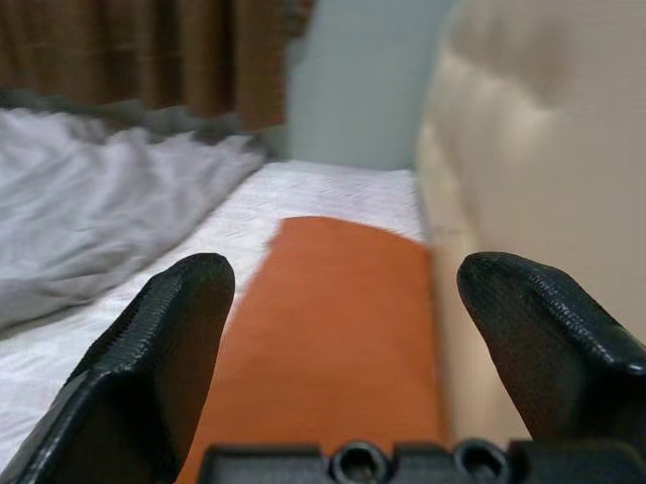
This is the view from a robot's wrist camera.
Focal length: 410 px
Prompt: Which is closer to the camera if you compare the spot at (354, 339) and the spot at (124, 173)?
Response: Of the spot at (354, 339) and the spot at (124, 173), the lower depth value goes to the spot at (354, 339).

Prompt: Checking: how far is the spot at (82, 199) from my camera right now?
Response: From the lens, the spot at (82, 199) is about 78.1 cm away.

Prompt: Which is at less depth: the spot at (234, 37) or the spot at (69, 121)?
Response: In this photo, of the spot at (234, 37) and the spot at (69, 121), the one closer to the camera is the spot at (234, 37).

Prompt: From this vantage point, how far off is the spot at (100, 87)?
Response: From the viewpoint of this photo, the spot at (100, 87) is 96.5 cm away.

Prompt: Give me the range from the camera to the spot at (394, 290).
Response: In camera coordinates, the spot at (394, 290) has a depth of 44.0 cm.

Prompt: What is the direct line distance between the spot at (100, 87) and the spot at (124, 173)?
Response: The straight-line distance between the spot at (100, 87) and the spot at (124, 173) is 25.8 cm.

